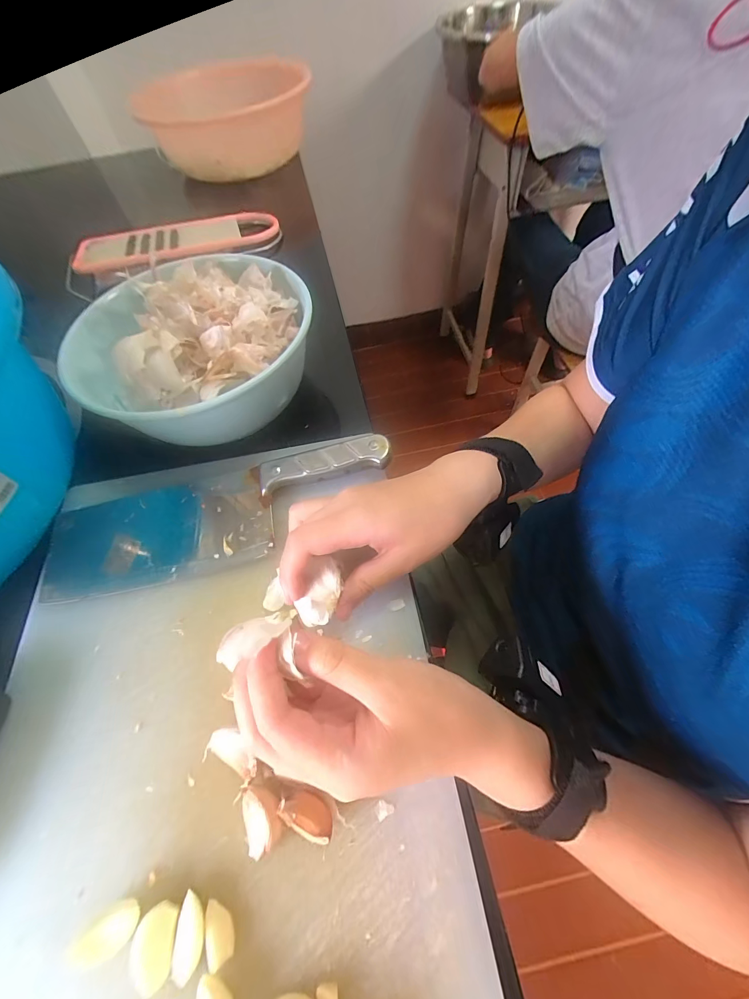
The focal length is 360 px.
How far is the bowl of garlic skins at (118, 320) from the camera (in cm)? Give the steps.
Opposite edges: (58, 350), (306, 350)
Real span ~ 22.2 cm
Span in the image = 306 - 58 = 248 px
Distance from the camera = focal length * real span / span in the image = 360 * 22.2 / 248 = 32.2 cm
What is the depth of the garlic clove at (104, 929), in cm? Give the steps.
Opposite edges: (72, 965), (138, 903)
Real span ~ 4.4 cm
Span in the image = sqrt((138 - 72)**2 + (965 - 903)**2) = 91 px
Distance from the camera = focal length * real span / span in the image = 360 * 4.4 / 91 = 17.4 cm
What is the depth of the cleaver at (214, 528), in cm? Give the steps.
Opposite edges: (52, 535), (387, 462)
Real span ~ 26.6 cm
Span in the image = sqrt((387 - 52)**2 + (535 - 462)**2) = 343 px
Distance from the camera = focal length * real span / span in the image = 360 * 26.6 / 343 = 27.9 cm
